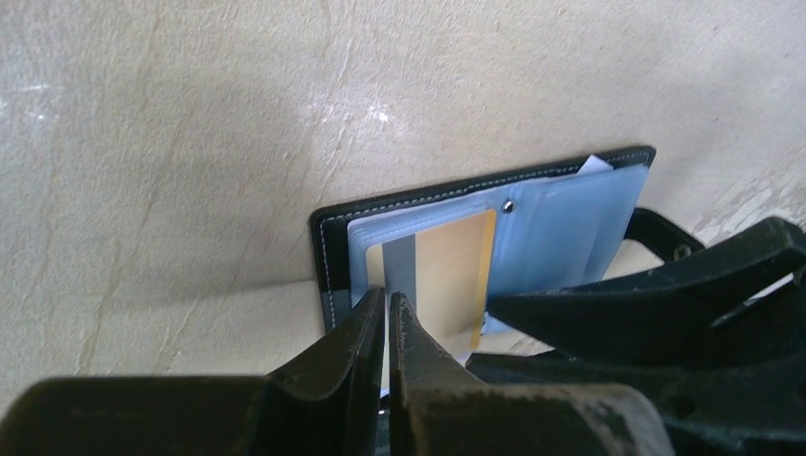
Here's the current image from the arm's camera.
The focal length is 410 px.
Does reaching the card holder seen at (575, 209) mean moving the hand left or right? right
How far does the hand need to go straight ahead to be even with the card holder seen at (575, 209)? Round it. about 0.05 m
